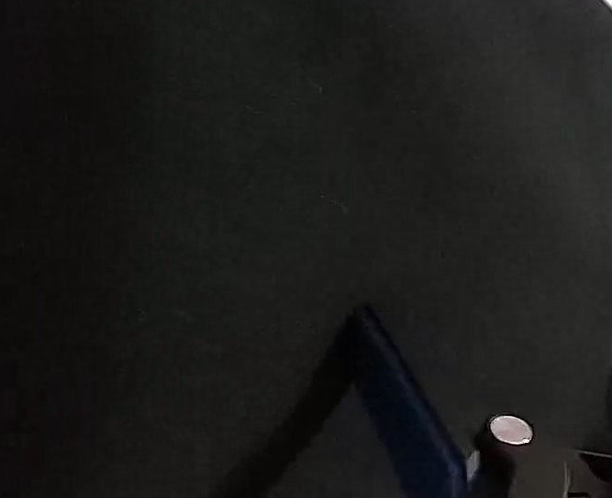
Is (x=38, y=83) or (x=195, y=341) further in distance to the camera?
(x=195, y=341)

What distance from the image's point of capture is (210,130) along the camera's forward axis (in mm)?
103

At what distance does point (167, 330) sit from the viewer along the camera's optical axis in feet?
0.33

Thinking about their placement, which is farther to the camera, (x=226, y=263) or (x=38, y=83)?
(x=226, y=263)

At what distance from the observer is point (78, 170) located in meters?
0.09

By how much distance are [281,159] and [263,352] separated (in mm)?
39

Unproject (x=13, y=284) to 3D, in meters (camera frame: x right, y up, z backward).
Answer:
(-0.046, -0.007, -0.083)

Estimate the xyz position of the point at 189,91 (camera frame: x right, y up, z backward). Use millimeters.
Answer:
(-21, 29, -99)

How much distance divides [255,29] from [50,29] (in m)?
0.04

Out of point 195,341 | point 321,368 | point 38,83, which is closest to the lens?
point 38,83

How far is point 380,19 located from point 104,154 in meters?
0.08

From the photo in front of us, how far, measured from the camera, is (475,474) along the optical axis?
0.08 m

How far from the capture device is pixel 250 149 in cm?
10.9

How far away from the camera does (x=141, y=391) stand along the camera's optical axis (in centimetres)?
9.8

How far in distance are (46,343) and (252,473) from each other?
55 millimetres

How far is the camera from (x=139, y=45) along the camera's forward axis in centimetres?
9.1

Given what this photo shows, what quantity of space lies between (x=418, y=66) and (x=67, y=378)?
0.361 feet

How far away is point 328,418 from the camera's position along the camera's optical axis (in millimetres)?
128

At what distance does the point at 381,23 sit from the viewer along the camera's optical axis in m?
0.13

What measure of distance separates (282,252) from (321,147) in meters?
0.02

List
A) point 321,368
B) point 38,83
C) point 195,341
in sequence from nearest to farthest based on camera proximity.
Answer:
point 38,83, point 195,341, point 321,368

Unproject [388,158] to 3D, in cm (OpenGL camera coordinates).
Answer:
(2.0, 2.1, -13.5)
